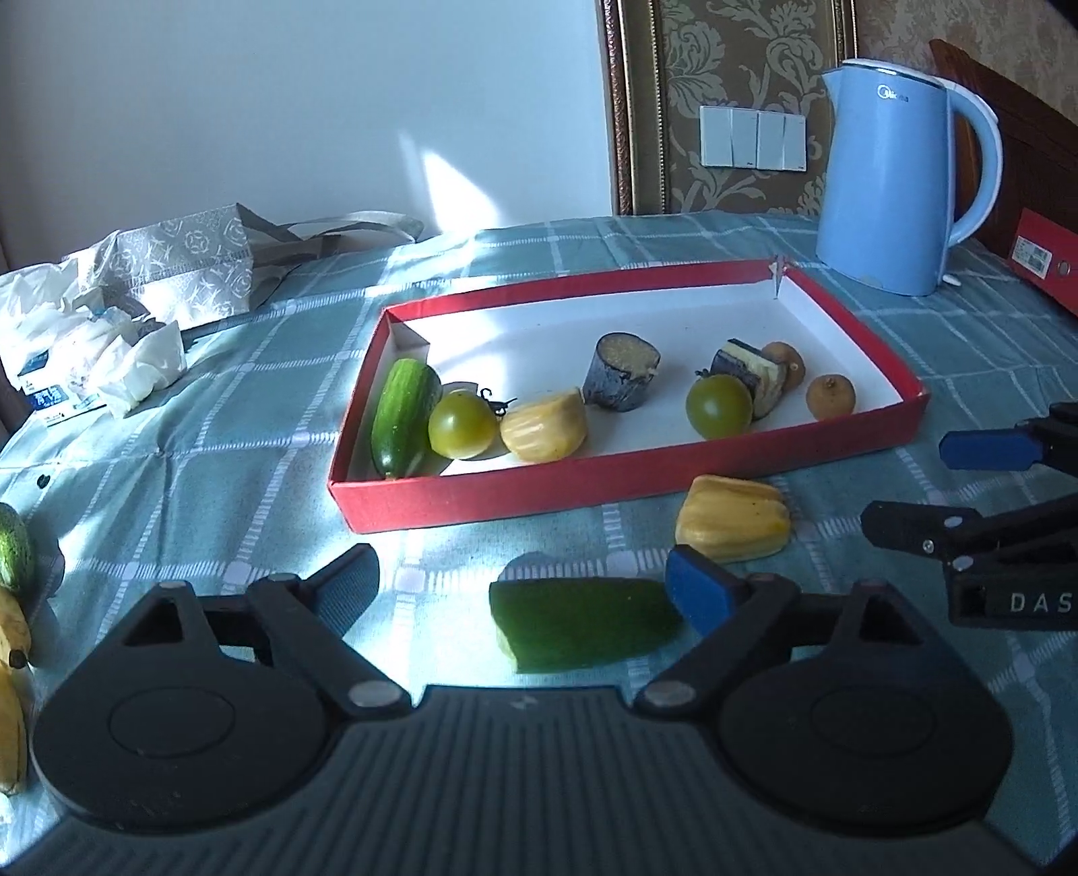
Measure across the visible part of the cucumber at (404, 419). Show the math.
Actual size ≈ 2.7 cm
Edges: (375, 414), (427, 424)
Size in the image = √((427 - 375)² + (424 - 414)²) = 53 px
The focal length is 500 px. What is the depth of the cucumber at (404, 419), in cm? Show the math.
Depth = focal length · actual size / size in the image = 500 · 2.7 / 53 = 25.5 cm
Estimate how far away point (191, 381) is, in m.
0.371
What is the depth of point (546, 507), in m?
0.224
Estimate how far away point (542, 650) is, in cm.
15.2
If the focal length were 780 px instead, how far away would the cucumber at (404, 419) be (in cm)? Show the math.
Depth = focal length · actual size / size in the image = 780 · 2.7 / 53 = 39.7 cm
